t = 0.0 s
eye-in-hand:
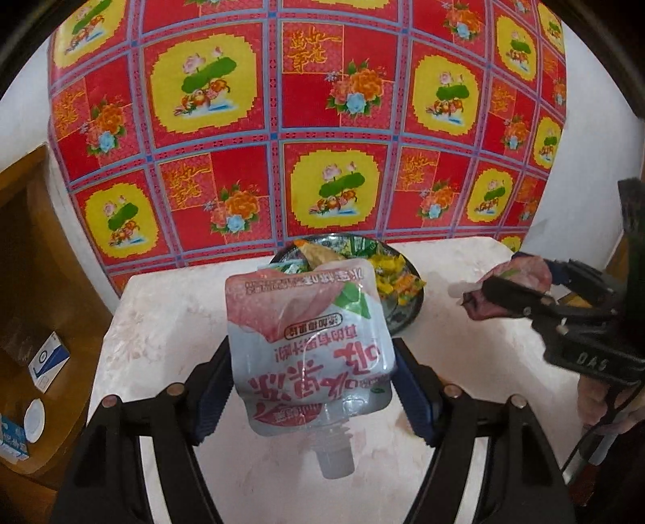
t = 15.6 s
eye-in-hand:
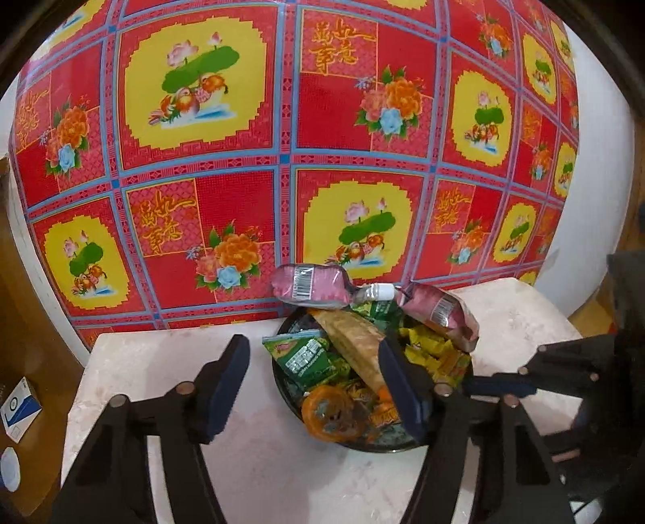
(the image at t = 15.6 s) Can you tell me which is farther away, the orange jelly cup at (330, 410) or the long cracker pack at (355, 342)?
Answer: The long cracker pack is further away.
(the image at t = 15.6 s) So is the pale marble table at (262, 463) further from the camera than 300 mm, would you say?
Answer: no
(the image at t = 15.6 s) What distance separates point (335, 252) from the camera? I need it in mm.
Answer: The depth is 240 mm.
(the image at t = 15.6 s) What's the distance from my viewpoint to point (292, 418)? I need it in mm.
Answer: Roughly 158 mm.
